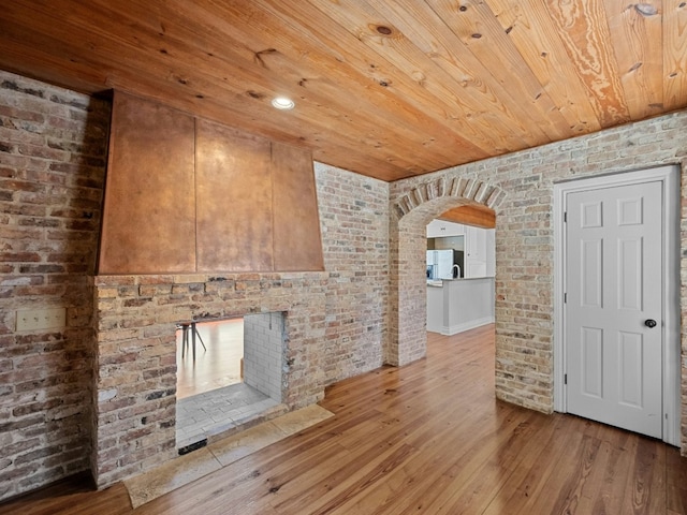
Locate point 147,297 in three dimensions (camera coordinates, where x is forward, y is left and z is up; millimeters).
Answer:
(2264, 1375, -283)

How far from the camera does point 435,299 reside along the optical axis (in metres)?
6.65

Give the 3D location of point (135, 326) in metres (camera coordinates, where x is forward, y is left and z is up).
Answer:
(2.23, 1.44, -0.48)

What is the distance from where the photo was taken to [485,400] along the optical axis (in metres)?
3.40

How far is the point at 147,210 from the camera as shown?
2.32 meters

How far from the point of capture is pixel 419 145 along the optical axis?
318 cm

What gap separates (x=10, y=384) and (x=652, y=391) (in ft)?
15.4

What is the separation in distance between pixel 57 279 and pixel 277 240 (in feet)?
5.22

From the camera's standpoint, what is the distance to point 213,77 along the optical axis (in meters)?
2.04

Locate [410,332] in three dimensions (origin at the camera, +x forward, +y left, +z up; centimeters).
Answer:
(465, -97, -108)

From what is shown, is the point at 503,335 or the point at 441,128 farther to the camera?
the point at 503,335

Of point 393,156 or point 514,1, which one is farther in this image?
point 393,156

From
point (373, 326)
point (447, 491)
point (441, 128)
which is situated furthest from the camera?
point (373, 326)

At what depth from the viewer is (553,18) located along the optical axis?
155 cm

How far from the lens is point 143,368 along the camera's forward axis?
2.27m

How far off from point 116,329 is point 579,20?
3170mm

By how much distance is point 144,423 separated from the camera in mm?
2271

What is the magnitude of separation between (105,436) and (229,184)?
199cm

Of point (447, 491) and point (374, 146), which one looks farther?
point (374, 146)

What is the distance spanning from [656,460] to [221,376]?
14.2 feet

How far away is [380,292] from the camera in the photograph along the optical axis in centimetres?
446

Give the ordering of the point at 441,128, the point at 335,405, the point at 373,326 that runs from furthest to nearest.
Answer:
the point at 373,326 → the point at 335,405 → the point at 441,128

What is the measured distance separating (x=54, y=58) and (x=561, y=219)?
4090 mm
